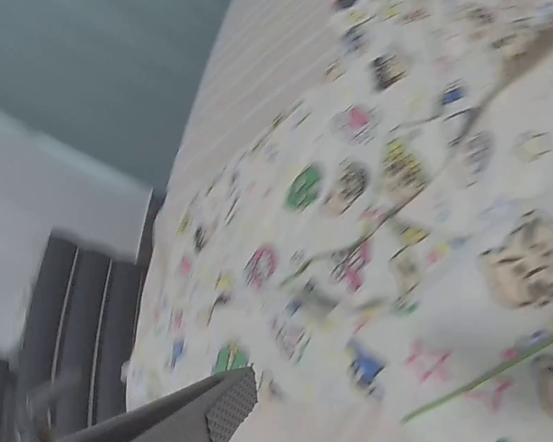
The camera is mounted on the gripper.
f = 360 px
Question: Tell me: the point at (248, 247) or the point at (446, 237), which is nearer the camera?
Answer: The closer one is the point at (446, 237).

Question: Identify whichever of the point at (148, 362) and the point at (134, 2) lies farther from the camera.
Answer: Looks like the point at (134, 2).

Question: Where along the depth axis is the point at (116, 188), counting from the camera?
Answer: 2.221 meters.

Question: What's the camera depth reading for the point at (323, 126)?
Answer: 0.368 meters from the camera.

Question: Tell me the distance from the viewpoint to the point at (333, 100).
Answer: About 0.367 meters from the camera.

Question: I'd like to know the distance between the point at (323, 126) and the point at (134, 2).
Answer: 1.465 meters or so.

